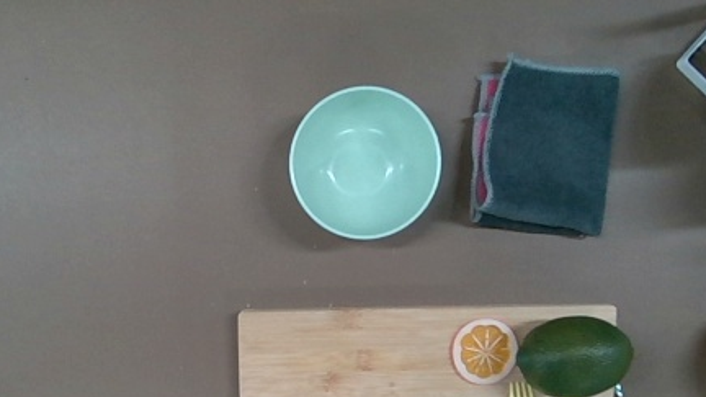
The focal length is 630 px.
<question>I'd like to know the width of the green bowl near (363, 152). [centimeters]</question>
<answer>12.0</answer>
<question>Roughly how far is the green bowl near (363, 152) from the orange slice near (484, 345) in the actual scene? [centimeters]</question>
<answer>19.6</answer>
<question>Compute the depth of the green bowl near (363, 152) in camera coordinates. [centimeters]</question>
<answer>53.8</answer>
